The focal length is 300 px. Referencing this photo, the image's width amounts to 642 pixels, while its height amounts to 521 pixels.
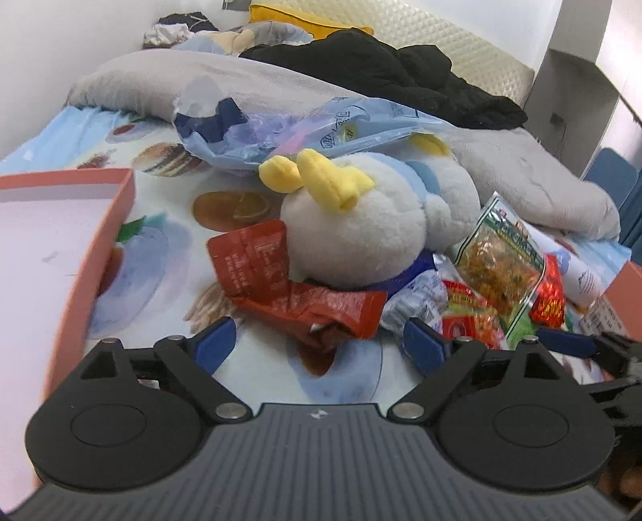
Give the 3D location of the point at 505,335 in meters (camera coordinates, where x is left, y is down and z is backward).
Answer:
(-0.176, 0.081, -0.239)

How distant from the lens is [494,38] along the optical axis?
1.31 m

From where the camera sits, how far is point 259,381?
162mm

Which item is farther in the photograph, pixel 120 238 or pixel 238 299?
pixel 120 238

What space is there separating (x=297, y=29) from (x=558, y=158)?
6.256 ft

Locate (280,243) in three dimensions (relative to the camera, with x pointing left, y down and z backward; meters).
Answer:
(0.028, -0.005, -0.204)

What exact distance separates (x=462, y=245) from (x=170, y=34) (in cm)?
158.9

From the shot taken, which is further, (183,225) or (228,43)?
(228,43)

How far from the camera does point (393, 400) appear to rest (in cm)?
17.3

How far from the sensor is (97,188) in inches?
8.65

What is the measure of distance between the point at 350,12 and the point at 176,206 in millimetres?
1657

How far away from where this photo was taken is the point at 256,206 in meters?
0.29

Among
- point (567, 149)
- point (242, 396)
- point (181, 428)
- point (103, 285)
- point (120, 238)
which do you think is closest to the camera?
point (181, 428)

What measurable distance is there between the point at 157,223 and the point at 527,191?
1.828 ft

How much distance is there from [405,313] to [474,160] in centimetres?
32.7

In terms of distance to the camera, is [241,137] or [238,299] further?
[241,137]

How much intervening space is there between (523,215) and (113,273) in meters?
0.58

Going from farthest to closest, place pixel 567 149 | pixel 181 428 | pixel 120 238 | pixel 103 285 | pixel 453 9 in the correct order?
pixel 567 149 > pixel 453 9 > pixel 120 238 > pixel 103 285 > pixel 181 428

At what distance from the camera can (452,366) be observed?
0.08 metres

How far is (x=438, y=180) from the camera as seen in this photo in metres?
0.24

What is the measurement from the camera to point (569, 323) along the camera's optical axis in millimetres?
287

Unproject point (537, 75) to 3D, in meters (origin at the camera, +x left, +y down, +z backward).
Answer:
(-1.480, -1.198, -1.374)

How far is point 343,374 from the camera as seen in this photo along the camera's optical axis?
0.18 metres
